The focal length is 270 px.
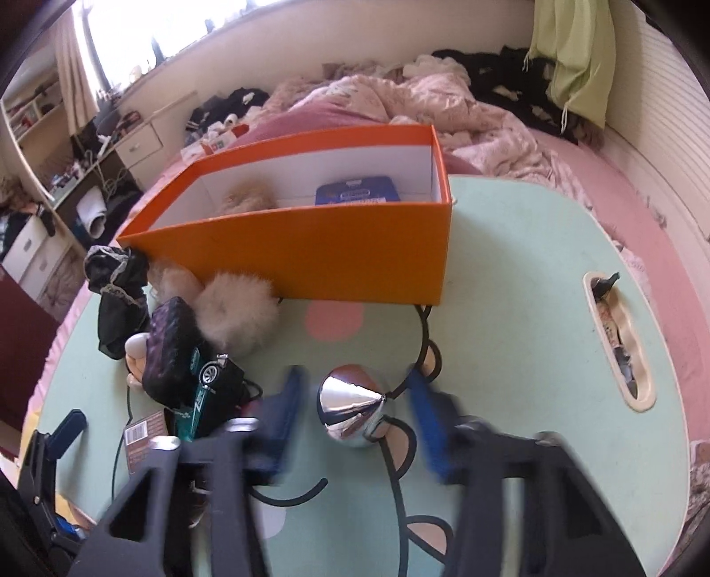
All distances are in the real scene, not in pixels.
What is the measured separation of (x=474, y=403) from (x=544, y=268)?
4.44 inches

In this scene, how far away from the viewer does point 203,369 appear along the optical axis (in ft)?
0.373

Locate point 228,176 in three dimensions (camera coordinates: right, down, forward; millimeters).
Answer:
(-128, -125, 235)

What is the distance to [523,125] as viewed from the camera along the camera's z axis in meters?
0.502

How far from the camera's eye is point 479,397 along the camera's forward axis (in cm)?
11.4

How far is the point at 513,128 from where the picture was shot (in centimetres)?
49.6

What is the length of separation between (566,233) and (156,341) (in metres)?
0.300

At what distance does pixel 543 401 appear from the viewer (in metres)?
0.104

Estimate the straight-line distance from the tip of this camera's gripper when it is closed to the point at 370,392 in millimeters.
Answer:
33

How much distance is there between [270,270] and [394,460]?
117 mm

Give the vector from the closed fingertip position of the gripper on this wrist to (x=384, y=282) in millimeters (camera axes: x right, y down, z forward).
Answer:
(15, -46, 14)

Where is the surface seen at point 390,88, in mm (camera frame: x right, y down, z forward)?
(82, -476, 474)

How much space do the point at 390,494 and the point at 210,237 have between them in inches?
6.10

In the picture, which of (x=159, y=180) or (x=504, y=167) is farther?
(x=159, y=180)

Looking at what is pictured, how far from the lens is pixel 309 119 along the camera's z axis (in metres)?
0.293

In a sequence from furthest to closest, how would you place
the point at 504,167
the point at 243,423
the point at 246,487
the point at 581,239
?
the point at 504,167 → the point at 581,239 → the point at 243,423 → the point at 246,487

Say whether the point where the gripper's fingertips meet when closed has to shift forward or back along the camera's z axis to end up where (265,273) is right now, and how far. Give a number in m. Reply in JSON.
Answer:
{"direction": "forward", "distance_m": 0.021}

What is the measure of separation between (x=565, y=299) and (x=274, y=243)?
0.179 meters

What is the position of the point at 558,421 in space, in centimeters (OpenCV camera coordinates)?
(10.0, 6.0, 9.6)

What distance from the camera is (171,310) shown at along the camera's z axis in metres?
0.128

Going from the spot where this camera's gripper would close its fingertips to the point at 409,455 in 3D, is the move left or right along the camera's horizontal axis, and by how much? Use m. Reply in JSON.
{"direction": "right", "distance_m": 0.023}

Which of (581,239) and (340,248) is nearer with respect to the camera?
(340,248)

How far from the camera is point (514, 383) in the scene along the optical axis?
0.114 meters

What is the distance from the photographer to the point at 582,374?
0.347 feet

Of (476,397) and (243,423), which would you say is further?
(476,397)

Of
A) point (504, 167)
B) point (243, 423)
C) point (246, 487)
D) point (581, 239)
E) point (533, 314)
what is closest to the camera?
point (246, 487)

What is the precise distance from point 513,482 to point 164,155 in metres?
1.607
